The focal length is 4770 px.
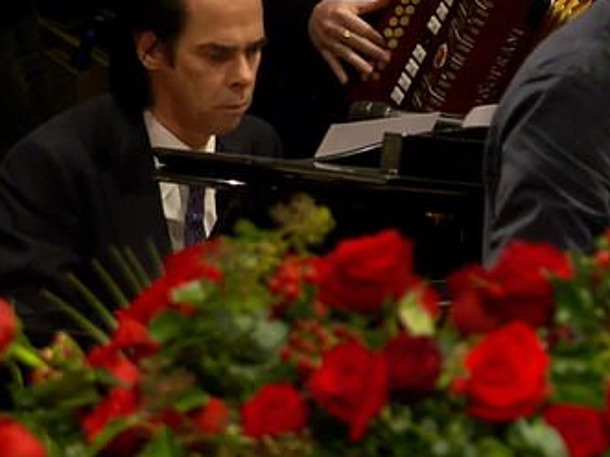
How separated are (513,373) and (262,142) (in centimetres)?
506

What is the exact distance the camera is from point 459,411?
340cm

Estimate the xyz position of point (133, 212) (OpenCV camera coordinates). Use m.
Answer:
(-0.27, -0.03, 7.64)

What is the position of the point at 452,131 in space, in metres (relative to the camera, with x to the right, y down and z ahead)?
(0.22, -0.14, 7.03)

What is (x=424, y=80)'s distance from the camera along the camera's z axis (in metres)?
8.35

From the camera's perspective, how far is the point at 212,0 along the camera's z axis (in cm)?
829

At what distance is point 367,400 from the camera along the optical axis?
3.30 meters

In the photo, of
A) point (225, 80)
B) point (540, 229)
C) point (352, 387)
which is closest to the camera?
point (352, 387)

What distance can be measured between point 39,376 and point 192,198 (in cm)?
423

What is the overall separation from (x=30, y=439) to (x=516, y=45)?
15.5 ft

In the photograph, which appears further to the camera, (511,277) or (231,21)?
(231,21)

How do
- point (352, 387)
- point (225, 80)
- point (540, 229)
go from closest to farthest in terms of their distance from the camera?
point (352, 387), point (540, 229), point (225, 80)

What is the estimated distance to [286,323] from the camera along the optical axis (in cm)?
353

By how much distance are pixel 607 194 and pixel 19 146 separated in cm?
184

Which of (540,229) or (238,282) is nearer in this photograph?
(238,282)

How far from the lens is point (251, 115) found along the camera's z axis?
8920mm

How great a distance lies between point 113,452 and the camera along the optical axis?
3.54 metres

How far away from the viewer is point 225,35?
820 centimetres

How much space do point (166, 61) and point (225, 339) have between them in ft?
15.5

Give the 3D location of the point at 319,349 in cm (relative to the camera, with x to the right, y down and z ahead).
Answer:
(1, 9, 345)

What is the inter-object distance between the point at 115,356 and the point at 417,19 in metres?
4.79

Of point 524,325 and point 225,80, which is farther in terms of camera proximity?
point 225,80

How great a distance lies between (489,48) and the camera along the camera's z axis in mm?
8140
